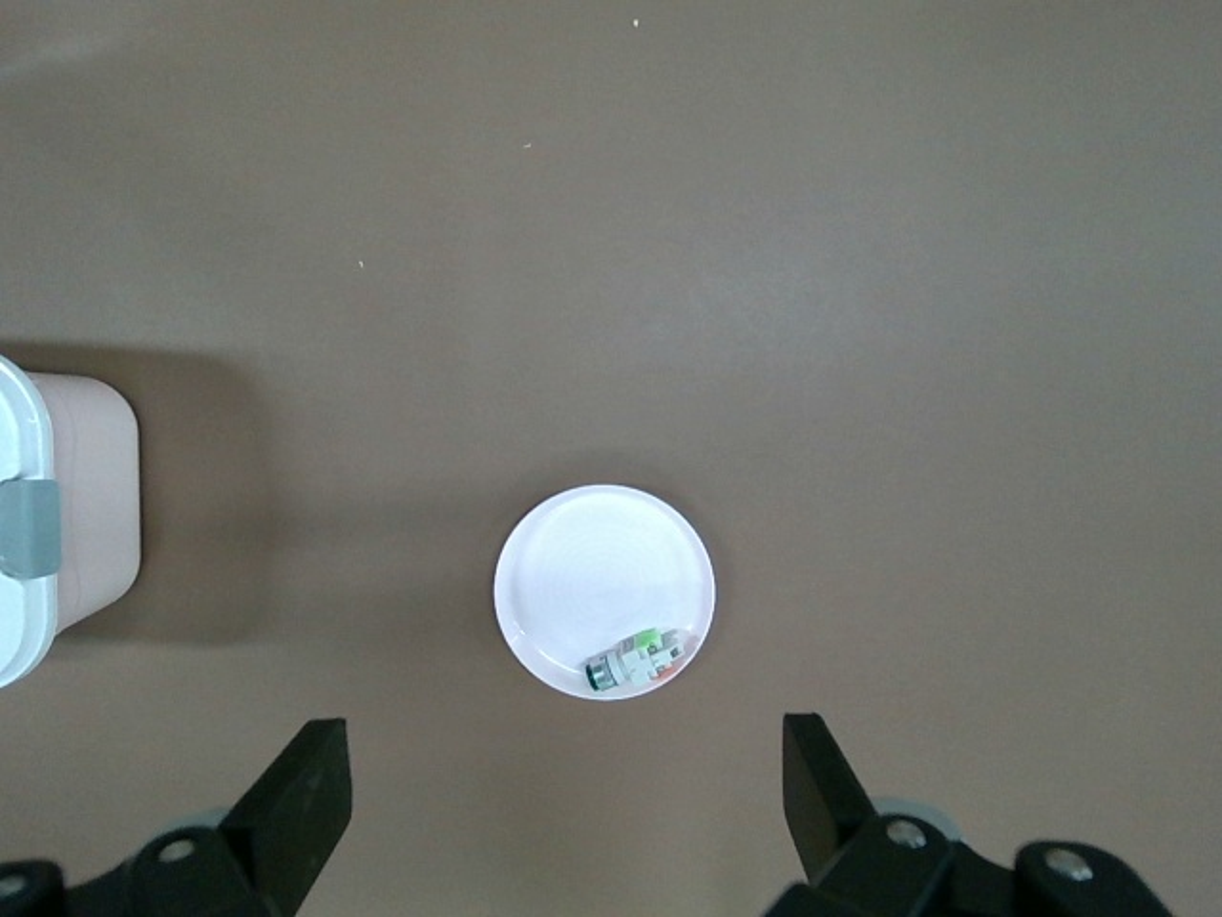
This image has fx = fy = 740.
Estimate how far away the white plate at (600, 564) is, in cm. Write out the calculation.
True size: about 18.3 cm
Opposite edges: (495, 593), (713, 593)
Size in pixels = 713 - 495 = 218 px
Depth = focal length * true size / size in pixels = 740 * 18.3 / 218 = 62.1 cm
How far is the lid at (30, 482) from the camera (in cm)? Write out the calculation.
True size: about 19.6 cm
Opposite edges: (30, 381), (30, 669)
Size in pixels = 669 - 381 = 288 px
Depth = focal length * true size / size in pixels = 740 * 19.6 / 288 = 50.4 cm
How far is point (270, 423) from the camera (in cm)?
62.2
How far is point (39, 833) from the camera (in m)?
0.662
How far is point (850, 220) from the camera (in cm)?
59.7
